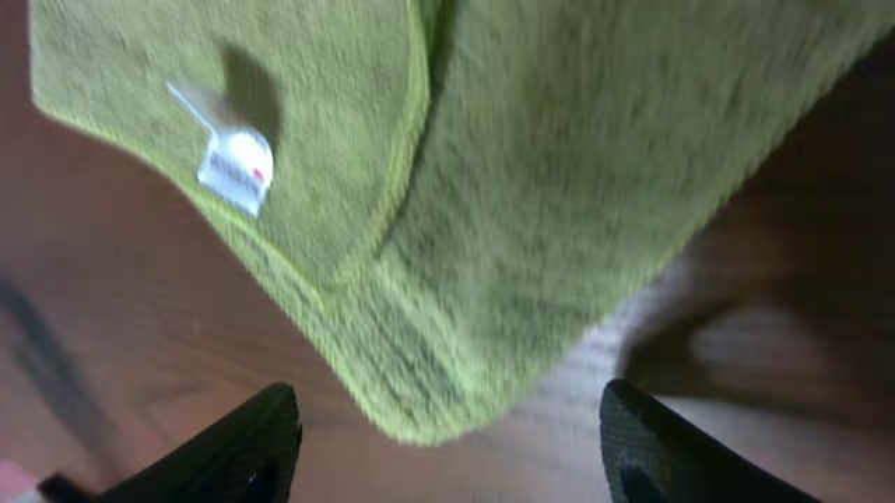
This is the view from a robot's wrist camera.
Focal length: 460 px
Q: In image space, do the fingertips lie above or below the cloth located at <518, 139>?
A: In the image, the fingertips are below the cloth located at <518, 139>.
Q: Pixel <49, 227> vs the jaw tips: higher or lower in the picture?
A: Pixel <49, 227> is higher in the picture.
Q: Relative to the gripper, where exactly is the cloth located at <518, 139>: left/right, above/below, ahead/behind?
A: Using the gripper's own axes, the move from the fingertips to the cloth located at <518, 139> is 1.5 centimeters to the right, 5.4 centimeters up and 1.7 centimeters forward.
